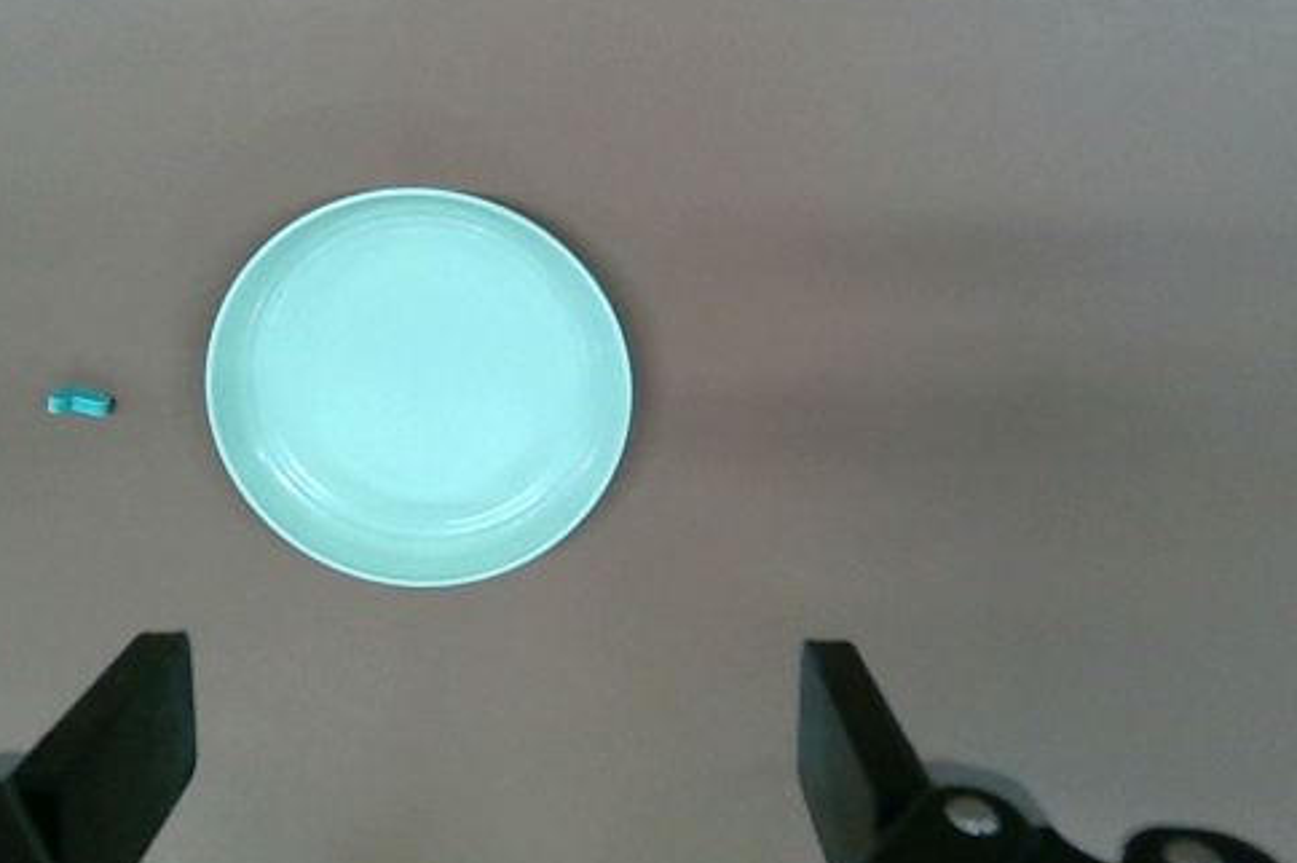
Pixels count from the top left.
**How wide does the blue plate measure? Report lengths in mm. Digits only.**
197

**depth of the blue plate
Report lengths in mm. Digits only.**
503

